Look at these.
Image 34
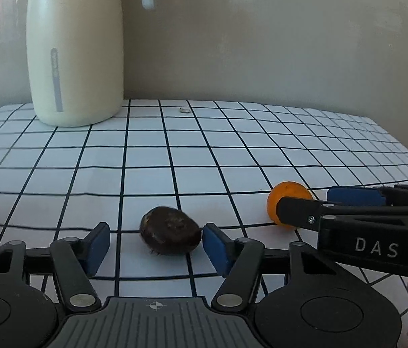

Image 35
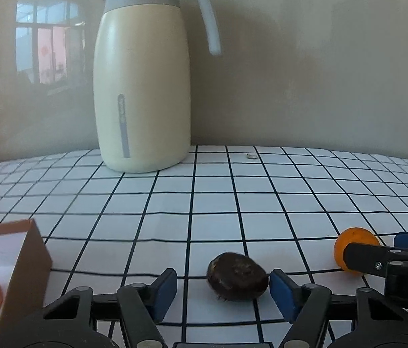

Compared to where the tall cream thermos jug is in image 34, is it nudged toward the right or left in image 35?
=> right
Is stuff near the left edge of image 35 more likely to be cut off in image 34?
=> yes
